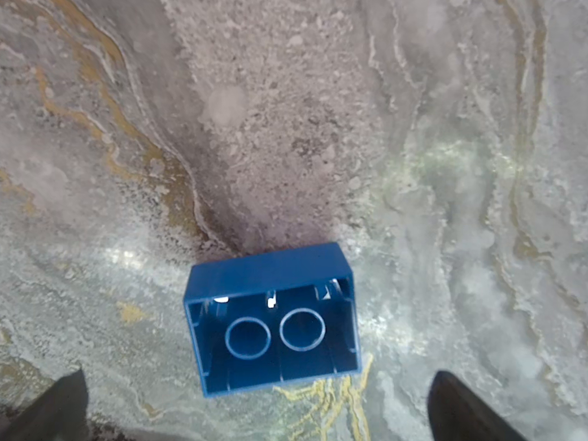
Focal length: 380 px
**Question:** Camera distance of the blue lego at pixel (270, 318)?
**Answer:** 4.4 inches

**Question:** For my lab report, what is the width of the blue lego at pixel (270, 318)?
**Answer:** 1.9 inches

